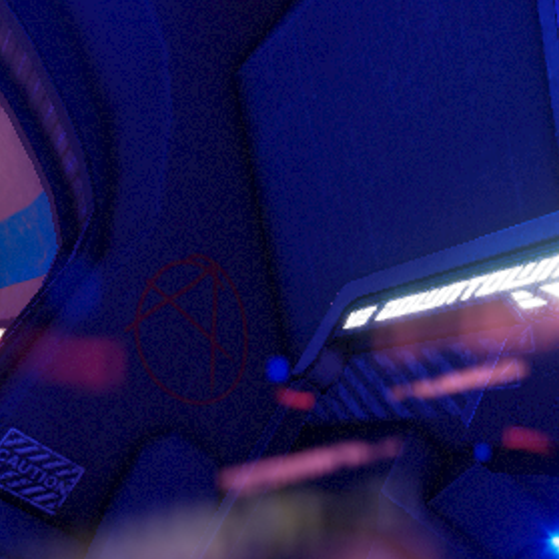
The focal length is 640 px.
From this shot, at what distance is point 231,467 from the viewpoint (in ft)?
27.7

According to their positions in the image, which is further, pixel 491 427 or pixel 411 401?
pixel 411 401

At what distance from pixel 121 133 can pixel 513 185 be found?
6.93m

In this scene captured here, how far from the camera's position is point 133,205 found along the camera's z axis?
992 centimetres

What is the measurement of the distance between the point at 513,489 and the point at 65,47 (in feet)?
30.9

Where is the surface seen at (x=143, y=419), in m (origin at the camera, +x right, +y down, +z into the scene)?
(-1.63, 1.76, 8.07)

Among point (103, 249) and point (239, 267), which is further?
point (103, 249)

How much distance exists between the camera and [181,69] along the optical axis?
30.9ft

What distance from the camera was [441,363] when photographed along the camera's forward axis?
6.56 metres

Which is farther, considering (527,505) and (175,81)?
(175,81)

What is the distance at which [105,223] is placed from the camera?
11132 mm

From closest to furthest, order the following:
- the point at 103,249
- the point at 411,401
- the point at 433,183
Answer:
the point at 433,183, the point at 411,401, the point at 103,249

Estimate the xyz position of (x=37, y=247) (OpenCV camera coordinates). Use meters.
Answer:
(-5.35, -0.50, 16.35)

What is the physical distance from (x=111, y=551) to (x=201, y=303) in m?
3.39

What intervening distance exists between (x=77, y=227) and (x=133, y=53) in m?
3.98

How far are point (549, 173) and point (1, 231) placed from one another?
1545cm

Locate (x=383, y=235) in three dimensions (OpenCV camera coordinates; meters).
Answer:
(1.18, -0.45, 7.26)

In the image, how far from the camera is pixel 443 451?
7286 millimetres

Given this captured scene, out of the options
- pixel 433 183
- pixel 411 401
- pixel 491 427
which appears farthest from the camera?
pixel 411 401

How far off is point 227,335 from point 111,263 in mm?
1683

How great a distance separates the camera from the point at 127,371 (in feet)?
26.6

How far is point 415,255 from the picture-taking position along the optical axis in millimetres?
6826

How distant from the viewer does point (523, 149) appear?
18.3 feet
